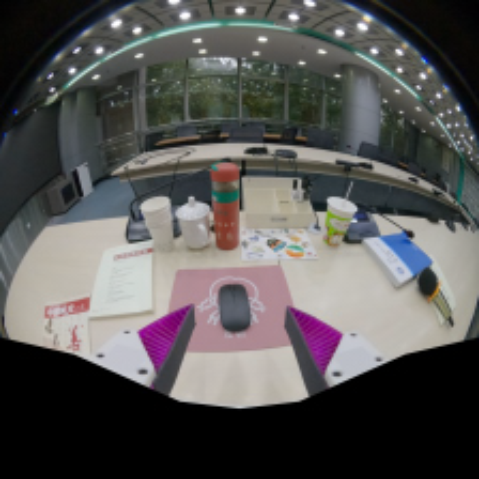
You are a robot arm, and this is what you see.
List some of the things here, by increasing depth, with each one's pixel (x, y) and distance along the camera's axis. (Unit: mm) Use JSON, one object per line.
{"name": "black computer mouse", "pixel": [232, 298], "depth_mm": 358}
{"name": "paper document", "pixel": [122, 285], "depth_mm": 381}
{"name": "pink mouse pad", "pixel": [270, 296], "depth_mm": 388}
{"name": "red thermos bottle", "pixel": [225, 176], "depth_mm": 395}
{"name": "white lidded mug", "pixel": [193, 219], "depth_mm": 440}
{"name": "green white drink cup", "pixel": [338, 214], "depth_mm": 442}
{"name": "sticker sheet", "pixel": [257, 244], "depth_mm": 529}
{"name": "beige box", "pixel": [268, 202], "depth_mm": 596}

